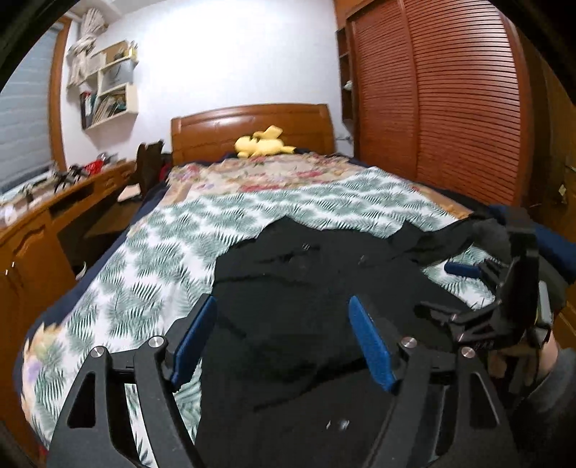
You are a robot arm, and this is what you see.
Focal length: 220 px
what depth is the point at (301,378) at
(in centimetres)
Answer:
approximately 24.1 cm
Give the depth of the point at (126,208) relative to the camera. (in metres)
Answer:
approximately 1.158 m
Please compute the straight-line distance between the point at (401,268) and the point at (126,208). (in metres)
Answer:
approximately 1.473 m
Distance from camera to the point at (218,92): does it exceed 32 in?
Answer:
yep
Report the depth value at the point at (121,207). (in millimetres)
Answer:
approximately 1181 mm
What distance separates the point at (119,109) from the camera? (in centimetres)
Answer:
approximately 121.9 cm
